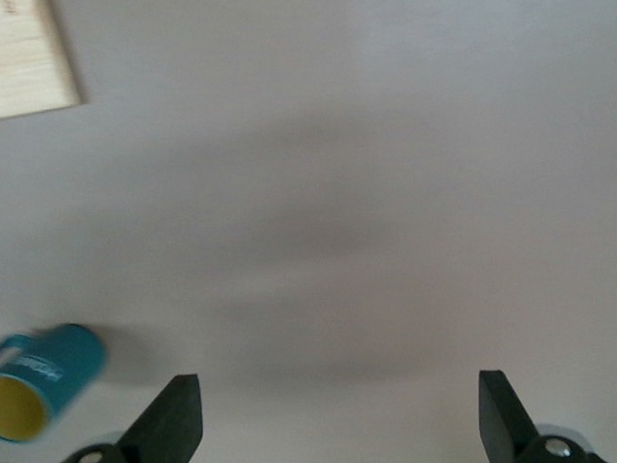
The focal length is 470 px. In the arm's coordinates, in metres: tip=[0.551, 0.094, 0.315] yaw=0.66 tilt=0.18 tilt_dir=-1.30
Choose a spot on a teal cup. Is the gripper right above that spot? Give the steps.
Teal cup: at (44, 368)
Spot straight below the gripper: (379, 179)
Gap right in the image ≈ -0.329 m
Gap up in the image ≈ -0.176 m
Image right, in the arm's axes = (cos(yaw), sin(yaw)) = (cos(0.66), sin(0.66)) = (0.790, 0.613)
Image up, in the arm's axes = (-sin(yaw), cos(yaw)) = (-0.613, 0.790)
Move = gap right · image right + gap up · image up = -0.329 · (0.790, 0.613) + (-0.176) · (-0.613, 0.790) = (-0.152, -0.341) m
Target = tip + move = (0.551, 0.094) + (-0.152, -0.341) = (0.399, -0.247) m
Length of the move = √((-0.152)² + (-0.341)²) = 0.373 m
Lined up (within 0.02 m)? 0.373 ≥ 0.02, so no
